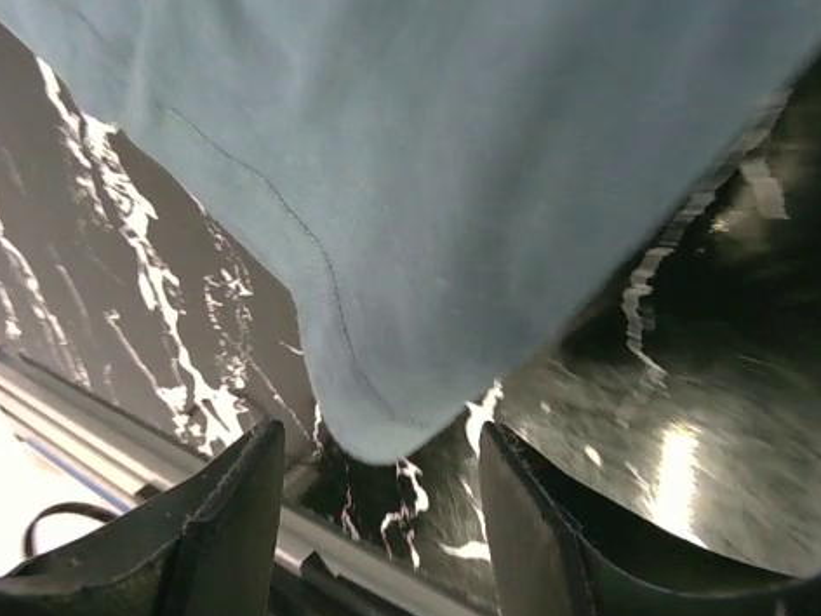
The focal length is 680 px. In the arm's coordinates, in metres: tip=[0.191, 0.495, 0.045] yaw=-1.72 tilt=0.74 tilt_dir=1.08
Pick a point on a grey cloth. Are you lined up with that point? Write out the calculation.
Grey cloth: at (440, 122)
Going straight down, the gripper lands at: (421, 406)
Gap right in the picture ≈ -0.006 m (measured in the arm's xy plane; from this camera angle, the point appears right of the landing spot)
Gap up in the picture ≈ 0.061 m
Picture right, in the arm's axes = (cos(yaw), sin(yaw)) = (cos(-1.72), sin(-1.72)) = (-0.149, -0.989)
Picture up, in the arm's axes = (-sin(yaw), cos(yaw)) = (0.989, -0.149)
Move = gap right × picture right + gap up × picture up = -0.006 × (-0.149, -0.989) + 0.061 × (0.989, -0.149) = (0.061, -0.003) m
Goal = tip + move = (0.191, 0.495) + (0.061, -0.003) = (0.252, 0.492) m
Length of the move = √(0.061² + (-0.003)²) = 0.061 m
Lined up (within 0.02 m)? 0.061 ≥ 0.02, so no
